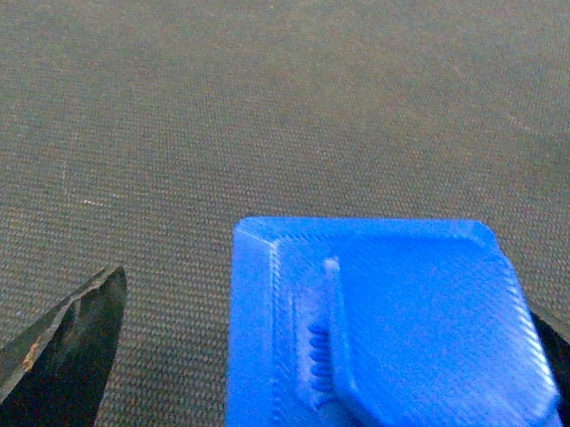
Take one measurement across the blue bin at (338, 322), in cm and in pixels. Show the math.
Physical size: about 4.8 cm
Opposite edges: (230, 322), (532, 322)
Size in pixels = 532 - 230 = 302 px
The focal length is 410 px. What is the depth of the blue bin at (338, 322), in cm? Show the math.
Depth = focal length * physical size / size in pixels = 410 * 4.8 / 302 = 6.5 cm
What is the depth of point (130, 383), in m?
0.12
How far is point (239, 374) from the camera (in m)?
0.06
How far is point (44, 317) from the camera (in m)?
0.08
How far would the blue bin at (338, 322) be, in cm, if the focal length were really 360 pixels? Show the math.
Depth = focal length * physical size / size in pixels = 360 * 4.8 / 302 = 5.7 cm
